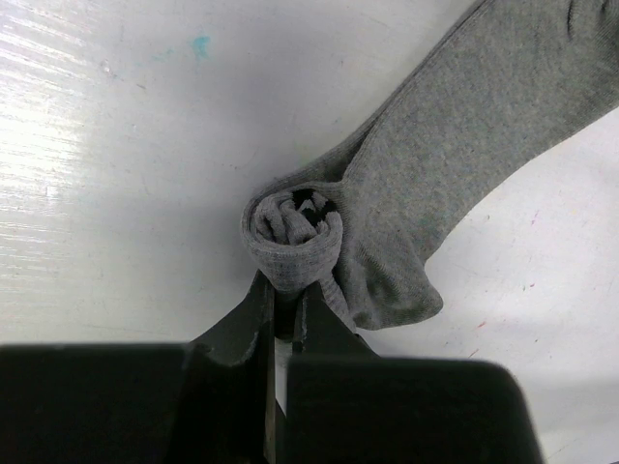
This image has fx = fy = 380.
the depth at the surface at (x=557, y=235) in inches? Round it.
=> 9 inches
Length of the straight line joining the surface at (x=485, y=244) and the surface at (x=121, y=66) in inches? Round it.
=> 7 inches
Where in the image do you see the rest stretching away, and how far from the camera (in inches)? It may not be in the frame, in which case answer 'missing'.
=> (x=464, y=135), 6 inches
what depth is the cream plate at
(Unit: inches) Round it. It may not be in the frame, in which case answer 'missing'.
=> missing
